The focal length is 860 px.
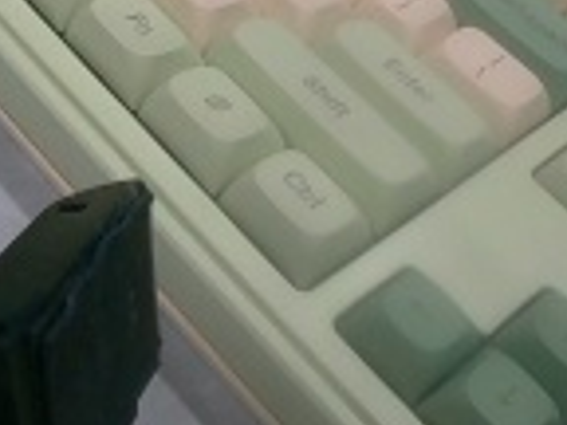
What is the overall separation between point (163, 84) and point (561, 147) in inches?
3.24

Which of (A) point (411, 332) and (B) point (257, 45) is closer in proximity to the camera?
(A) point (411, 332)

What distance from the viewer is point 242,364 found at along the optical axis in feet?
0.478

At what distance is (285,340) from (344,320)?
1.0cm

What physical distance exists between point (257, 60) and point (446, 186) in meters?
0.043

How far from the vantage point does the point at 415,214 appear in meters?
0.158

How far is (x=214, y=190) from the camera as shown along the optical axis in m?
0.153

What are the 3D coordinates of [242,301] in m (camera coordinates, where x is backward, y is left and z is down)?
(-0.143, 0.006, 0.015)

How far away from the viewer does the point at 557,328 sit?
0.142 meters

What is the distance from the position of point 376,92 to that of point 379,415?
0.066 m

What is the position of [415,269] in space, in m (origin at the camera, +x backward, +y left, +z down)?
(-0.148, -0.023, 0.010)

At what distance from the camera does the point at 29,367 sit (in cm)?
7.1

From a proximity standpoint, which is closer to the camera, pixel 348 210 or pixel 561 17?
pixel 348 210

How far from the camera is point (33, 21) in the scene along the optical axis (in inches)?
6.63

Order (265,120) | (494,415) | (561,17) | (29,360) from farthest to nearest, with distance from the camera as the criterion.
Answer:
(561,17) > (265,120) > (494,415) > (29,360)

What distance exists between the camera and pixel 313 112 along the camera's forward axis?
0.524 feet

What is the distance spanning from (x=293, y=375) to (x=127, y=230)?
0.176 ft

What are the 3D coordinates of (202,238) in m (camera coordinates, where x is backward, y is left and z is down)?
(-0.148, 0.013, 0.004)

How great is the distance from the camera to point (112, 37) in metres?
0.161

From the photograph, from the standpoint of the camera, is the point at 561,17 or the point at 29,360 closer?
the point at 29,360

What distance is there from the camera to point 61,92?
16.2 cm

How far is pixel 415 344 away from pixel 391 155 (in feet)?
0.126

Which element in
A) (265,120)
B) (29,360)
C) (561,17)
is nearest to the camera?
(29,360)
